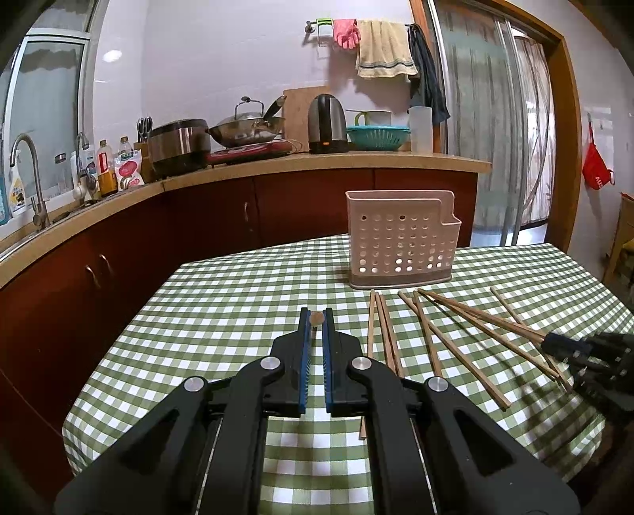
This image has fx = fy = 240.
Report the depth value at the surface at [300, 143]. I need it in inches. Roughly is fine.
44 inches.
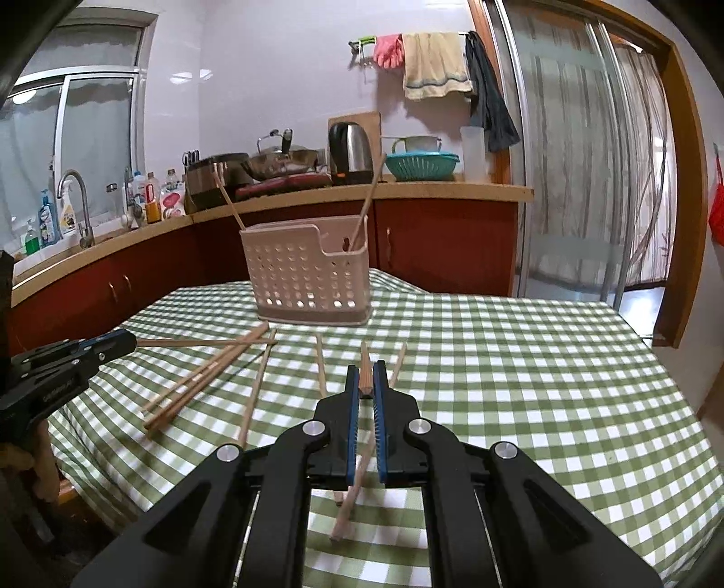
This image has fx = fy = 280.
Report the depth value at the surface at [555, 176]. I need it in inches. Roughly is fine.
43 inches.
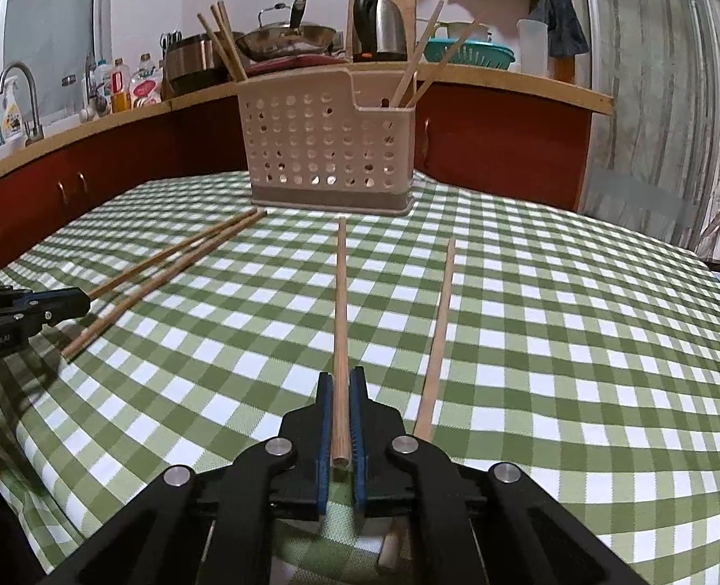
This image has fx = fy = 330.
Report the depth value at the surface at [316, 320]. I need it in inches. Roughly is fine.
7 inches.
